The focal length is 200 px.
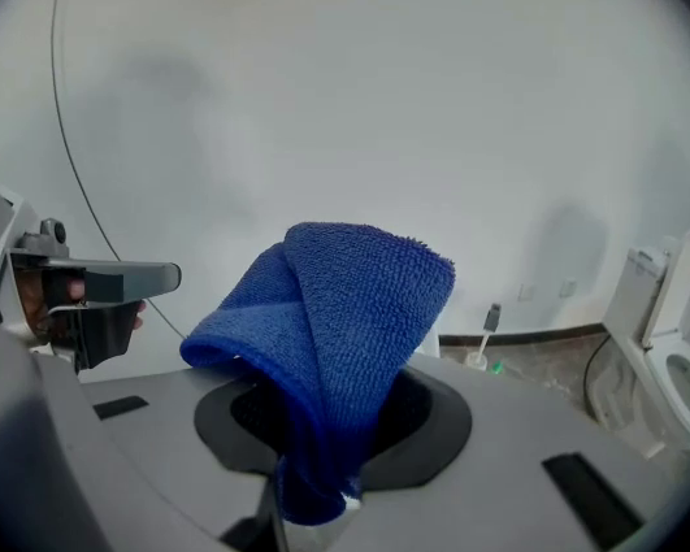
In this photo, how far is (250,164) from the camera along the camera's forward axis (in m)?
0.781

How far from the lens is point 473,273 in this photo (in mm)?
787

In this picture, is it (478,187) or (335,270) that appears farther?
(478,187)

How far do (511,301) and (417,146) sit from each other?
2.733 feet

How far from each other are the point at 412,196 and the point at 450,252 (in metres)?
0.286

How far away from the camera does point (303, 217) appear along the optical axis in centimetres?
86.7

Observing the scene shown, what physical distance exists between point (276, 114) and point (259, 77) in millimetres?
215

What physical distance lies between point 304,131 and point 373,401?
0.890 m

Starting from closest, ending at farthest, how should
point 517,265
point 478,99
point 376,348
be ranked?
1. point 376,348
2. point 478,99
3. point 517,265

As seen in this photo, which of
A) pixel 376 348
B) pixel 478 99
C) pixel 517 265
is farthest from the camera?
pixel 517 265

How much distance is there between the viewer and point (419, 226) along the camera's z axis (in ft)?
2.476

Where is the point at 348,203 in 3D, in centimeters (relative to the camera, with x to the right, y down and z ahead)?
(1.8, -30.4, 78.2)

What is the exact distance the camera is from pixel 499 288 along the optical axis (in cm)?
78.5

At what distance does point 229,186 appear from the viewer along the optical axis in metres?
0.713

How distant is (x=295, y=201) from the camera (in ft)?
2.747

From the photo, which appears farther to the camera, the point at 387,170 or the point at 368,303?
the point at 387,170

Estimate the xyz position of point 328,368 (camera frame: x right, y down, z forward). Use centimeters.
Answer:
(-0.6, 3.6, 7.3)

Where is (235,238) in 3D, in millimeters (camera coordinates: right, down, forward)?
(-490, -161, 794)

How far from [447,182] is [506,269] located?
470 millimetres

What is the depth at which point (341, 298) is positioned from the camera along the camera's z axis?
0.077m

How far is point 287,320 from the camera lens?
0.268 feet

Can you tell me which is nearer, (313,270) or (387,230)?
(313,270)

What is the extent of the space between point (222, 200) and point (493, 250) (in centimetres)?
118.3
